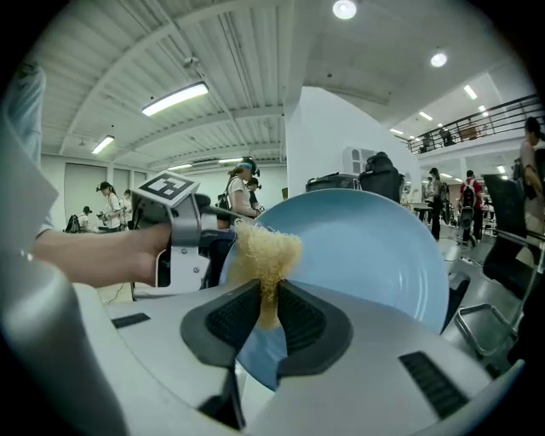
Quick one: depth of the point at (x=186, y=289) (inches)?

3.7 in

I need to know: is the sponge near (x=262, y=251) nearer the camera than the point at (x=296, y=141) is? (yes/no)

yes

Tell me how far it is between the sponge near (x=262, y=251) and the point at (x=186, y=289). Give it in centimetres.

7.8 cm

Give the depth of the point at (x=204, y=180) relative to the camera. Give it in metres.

4.793 m

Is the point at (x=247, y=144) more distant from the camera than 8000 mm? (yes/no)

no

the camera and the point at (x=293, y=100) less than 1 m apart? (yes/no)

no

